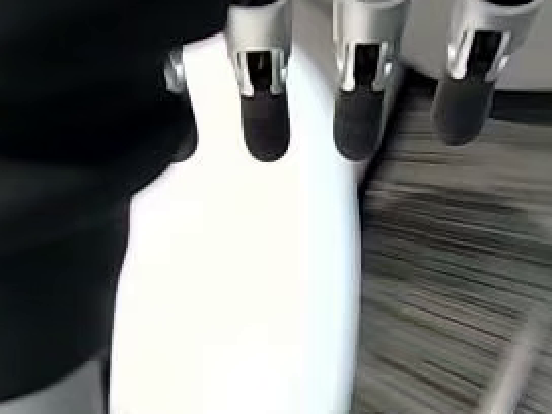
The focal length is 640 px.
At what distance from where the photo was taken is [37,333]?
5.9 centimetres

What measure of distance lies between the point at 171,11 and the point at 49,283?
26mm

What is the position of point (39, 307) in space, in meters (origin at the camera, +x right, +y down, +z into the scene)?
(-0.022, 0.009, 0.058)

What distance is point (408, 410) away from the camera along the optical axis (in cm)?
87.8

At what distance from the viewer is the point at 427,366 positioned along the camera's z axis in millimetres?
886

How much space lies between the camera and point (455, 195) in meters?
0.98

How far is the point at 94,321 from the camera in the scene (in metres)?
0.06

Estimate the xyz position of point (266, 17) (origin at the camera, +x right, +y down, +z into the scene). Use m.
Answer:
(-0.002, -0.040, 0.141)

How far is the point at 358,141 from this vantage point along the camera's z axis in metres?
0.19

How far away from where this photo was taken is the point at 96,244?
6.1 cm

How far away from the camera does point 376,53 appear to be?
0.16m

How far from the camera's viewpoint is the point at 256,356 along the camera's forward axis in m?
0.29

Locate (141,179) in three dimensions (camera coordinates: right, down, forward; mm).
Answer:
(-13, -3, 61)
